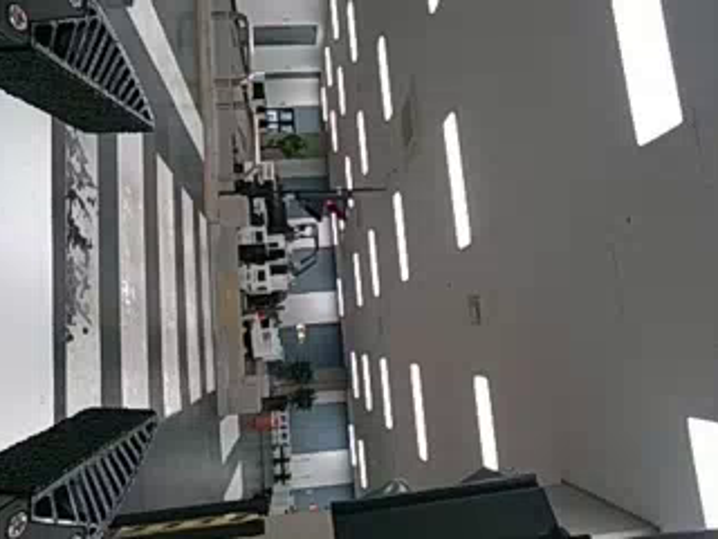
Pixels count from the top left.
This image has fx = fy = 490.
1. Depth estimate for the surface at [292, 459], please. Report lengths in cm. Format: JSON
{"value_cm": 1296.3}
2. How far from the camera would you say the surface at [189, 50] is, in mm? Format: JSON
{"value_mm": 5920}
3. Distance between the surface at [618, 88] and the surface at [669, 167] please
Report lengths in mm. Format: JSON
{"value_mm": 526}
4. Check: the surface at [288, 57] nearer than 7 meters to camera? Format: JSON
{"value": false}
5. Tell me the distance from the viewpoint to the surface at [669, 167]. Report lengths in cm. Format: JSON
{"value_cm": 209.7}
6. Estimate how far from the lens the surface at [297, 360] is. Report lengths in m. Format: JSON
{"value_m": 13.083}
